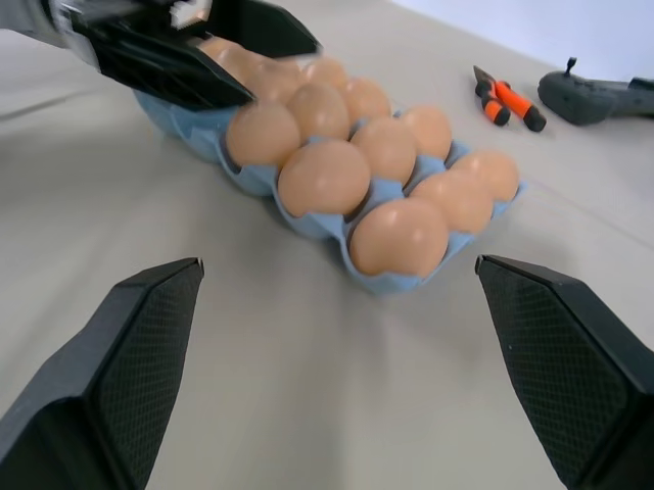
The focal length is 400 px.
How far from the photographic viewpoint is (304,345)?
176 millimetres

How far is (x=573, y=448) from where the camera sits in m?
0.07

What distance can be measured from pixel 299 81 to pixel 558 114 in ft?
1.13

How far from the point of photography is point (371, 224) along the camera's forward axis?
19.1 cm

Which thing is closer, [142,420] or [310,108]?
[142,420]

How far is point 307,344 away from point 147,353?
0.11m

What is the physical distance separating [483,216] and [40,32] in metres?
0.25

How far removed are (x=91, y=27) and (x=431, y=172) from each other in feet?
0.62

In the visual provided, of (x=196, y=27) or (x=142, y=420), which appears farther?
(x=196, y=27)

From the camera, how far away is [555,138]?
412 mm

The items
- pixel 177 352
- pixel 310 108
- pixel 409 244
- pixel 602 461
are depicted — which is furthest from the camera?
pixel 310 108

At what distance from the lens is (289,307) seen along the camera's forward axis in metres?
0.19

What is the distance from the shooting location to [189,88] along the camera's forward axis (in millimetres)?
194

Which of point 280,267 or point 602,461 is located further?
point 280,267

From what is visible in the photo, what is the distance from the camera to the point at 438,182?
8.65 inches

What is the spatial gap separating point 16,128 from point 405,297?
269 mm

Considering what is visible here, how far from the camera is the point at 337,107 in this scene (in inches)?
9.96

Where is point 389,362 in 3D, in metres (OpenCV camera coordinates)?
(0.029, 0.052, 0.177)

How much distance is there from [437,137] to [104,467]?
25.6 centimetres

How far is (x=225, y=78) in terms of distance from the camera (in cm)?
19.0

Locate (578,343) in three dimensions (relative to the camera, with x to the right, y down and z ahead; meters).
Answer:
(0.042, 0.016, 0.065)

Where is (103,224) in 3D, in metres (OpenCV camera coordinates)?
(-0.115, -0.010, 0.212)

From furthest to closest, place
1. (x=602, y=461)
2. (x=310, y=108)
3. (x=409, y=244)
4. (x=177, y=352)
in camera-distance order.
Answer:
(x=310, y=108) → (x=409, y=244) → (x=177, y=352) → (x=602, y=461)
